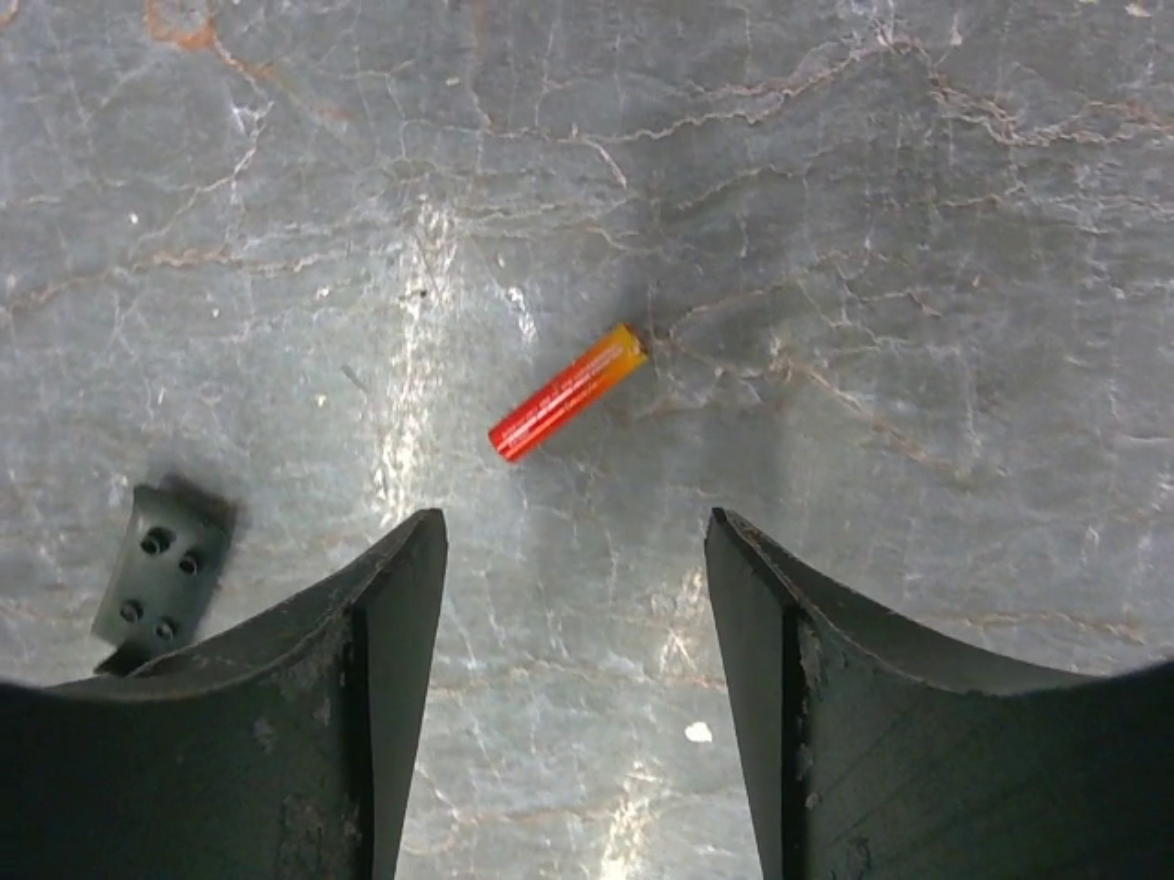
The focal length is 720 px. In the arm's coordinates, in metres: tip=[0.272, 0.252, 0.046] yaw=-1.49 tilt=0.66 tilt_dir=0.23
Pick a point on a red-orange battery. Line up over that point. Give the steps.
Red-orange battery: pixel (565, 393)
Going straight down, the gripper lands at: (588, 482)
Error right in the image: about -0.005 m
Error up in the image: about 0.024 m
Image right, in the arm's axes = (cos(yaw), sin(yaw)) = (cos(-1.49), sin(-1.49)) = (0.081, -0.997)
Image up, in the arm's axes = (-sin(yaw), cos(yaw)) = (0.997, 0.081)
Move = error right * image right + error up * image up = -0.005 * (0.081, -0.997) + 0.024 * (0.997, 0.081) = (0.024, 0.007) m
Goal = tip + move = (0.272, 0.252) + (0.024, 0.007) = (0.296, 0.259) m
Length of the move = sqrt(0.024^2 + 0.007^2) = 0.025 m
Lined up already (within 0.02 m)? 0.025 >= 0.02, so no
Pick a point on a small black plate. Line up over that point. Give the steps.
Small black plate: pixel (156, 578)
Going straight down, the gripper lands at: (588, 482)
Error right in the image: about -0.120 m
Error up in the image: about -0.029 m
Image right, in the arm's axes = (cos(yaw), sin(yaw)) = (cos(-1.49), sin(-1.49)) = (0.081, -0.997)
Image up, in the arm's axes = (-sin(yaw), cos(yaw)) = (0.997, 0.081)
Move = error right * image right + error up * image up = -0.120 * (0.081, -0.997) + (-0.029) * (0.997, 0.081) = (-0.039, 0.117) m
Goal = tip + move = (0.272, 0.252) + (-0.039, 0.117) = (0.233, 0.369) m
Length of the move = sqrt((-0.039)^2 + 0.117^2) = 0.123 m
Lined up already (within 0.02 m)? 0.123 >= 0.02, so no
